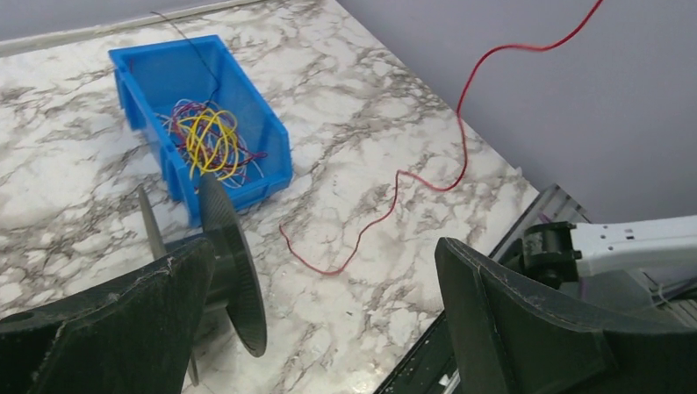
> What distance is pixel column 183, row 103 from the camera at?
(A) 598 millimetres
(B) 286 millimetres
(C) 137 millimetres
A
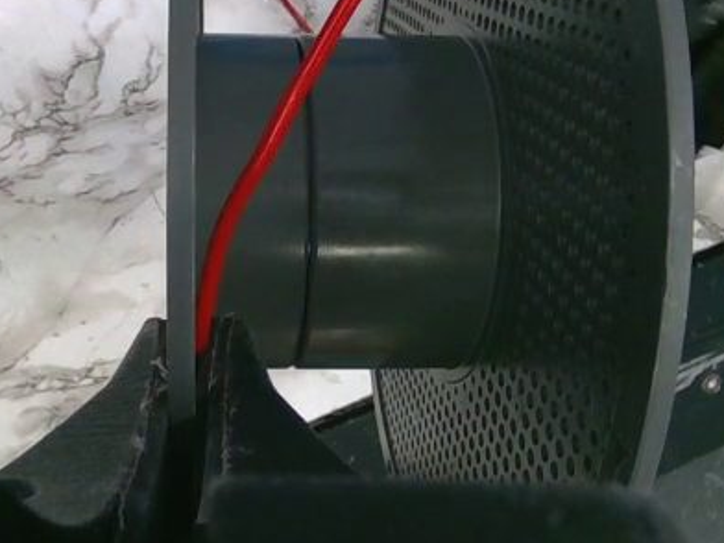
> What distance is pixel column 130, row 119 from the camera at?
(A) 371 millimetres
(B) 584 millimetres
A
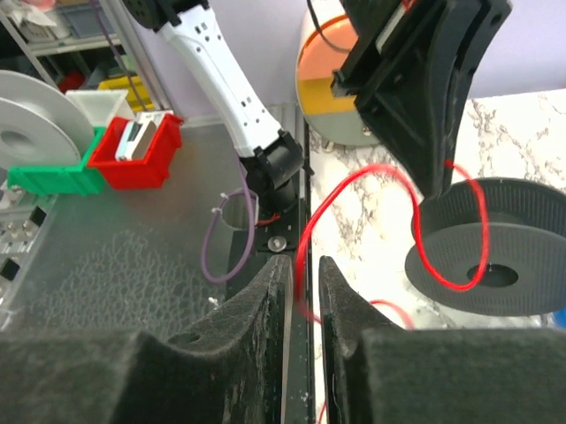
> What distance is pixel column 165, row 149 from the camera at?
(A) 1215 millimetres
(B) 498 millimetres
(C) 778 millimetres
C
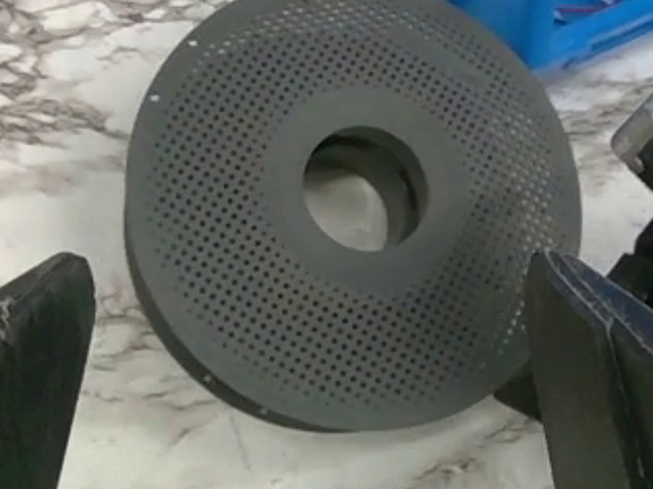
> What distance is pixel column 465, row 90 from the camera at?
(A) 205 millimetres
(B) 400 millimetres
B
